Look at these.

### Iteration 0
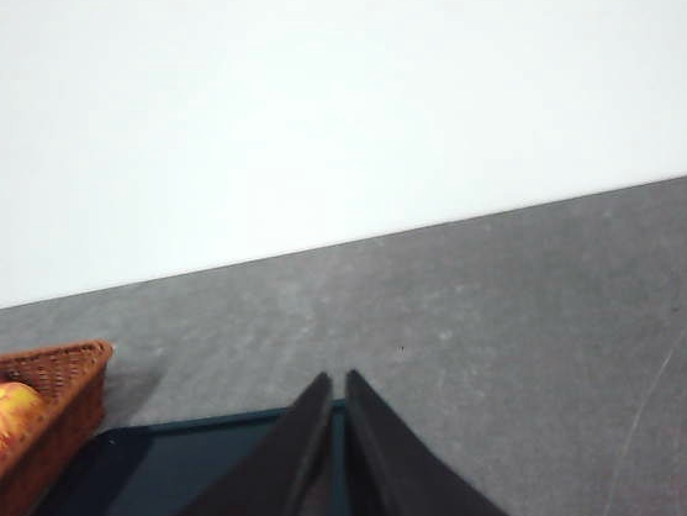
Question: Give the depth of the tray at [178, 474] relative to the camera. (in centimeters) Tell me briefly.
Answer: It's about 43.1 centimeters away.

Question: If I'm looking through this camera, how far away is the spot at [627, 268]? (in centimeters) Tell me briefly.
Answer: Maybe 53.3 centimeters.


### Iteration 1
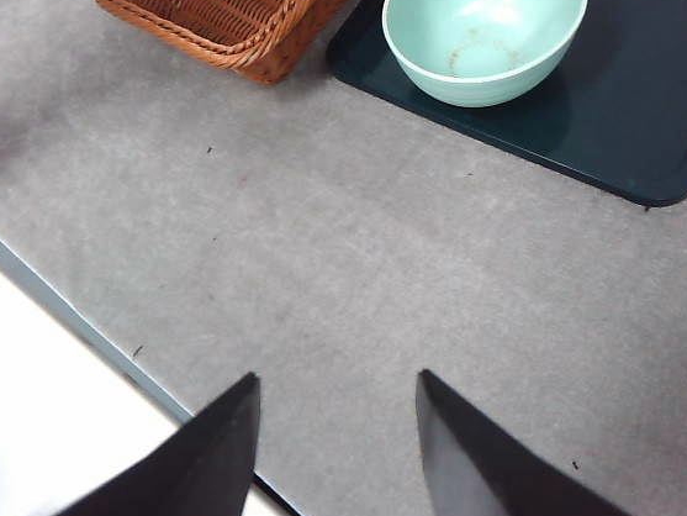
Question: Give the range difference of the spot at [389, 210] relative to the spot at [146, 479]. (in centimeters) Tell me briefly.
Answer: Roughly 28.8 centimeters farther from the camera.

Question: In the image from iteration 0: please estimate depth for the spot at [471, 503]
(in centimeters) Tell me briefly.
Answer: Somewhere near 7.4 centimeters.

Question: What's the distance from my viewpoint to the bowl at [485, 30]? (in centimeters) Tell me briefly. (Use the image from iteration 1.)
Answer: Maybe 39.1 centimeters.

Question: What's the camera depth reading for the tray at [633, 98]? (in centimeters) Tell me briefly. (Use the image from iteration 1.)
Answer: Roughly 35.1 centimeters from the viewpoint.

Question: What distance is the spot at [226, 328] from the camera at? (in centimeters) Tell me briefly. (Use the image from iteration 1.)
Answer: Around 36.4 centimeters.

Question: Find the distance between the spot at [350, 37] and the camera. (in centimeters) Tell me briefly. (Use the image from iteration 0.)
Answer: Depth: 68.1 centimeters.

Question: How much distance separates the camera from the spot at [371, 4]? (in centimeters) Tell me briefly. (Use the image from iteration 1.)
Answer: About 43.9 centimeters.

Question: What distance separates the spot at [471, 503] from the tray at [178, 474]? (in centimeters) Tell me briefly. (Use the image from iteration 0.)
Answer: Approximately 40.9 centimeters.

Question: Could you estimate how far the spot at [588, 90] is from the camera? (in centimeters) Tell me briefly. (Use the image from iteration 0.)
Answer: I'd say 66.4 centimeters.

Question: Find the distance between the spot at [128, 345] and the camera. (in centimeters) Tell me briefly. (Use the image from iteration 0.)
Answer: About 67.7 centimeters.

